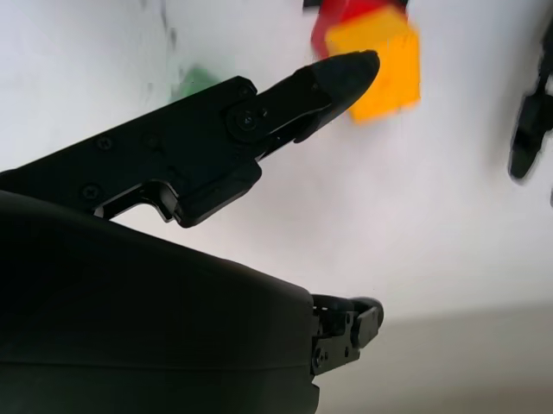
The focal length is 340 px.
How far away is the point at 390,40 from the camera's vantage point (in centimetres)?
20.2

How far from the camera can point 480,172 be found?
1.376 ft

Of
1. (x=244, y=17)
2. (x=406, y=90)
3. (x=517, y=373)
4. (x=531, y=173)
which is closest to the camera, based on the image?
(x=406, y=90)

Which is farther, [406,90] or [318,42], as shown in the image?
[318,42]

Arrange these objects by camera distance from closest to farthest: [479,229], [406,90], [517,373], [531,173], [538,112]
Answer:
[406,90] → [538,112] → [531,173] → [479,229] → [517,373]

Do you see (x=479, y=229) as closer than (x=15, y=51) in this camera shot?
No

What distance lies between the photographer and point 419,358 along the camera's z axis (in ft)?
2.23

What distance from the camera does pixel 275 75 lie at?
296 mm

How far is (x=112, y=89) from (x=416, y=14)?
0.26 m

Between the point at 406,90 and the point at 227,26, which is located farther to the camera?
the point at 227,26

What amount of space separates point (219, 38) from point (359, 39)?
0.383 ft

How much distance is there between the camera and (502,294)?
672 mm

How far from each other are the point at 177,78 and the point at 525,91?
0.34m

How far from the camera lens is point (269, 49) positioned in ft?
0.92

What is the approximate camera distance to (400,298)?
2.042ft

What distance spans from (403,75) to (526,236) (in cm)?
46.5

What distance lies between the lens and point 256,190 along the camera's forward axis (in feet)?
1.26

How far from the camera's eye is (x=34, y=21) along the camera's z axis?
243mm

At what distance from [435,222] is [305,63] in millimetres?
307

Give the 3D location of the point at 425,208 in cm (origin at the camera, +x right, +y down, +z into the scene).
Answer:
(18.9, 0.1, 45.2)

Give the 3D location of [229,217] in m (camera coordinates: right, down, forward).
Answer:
(-0.066, 0.012, 0.410)

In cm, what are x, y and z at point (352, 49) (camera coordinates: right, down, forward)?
(4.2, -9.7, 20.8)

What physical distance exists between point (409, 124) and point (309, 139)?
0.11 m
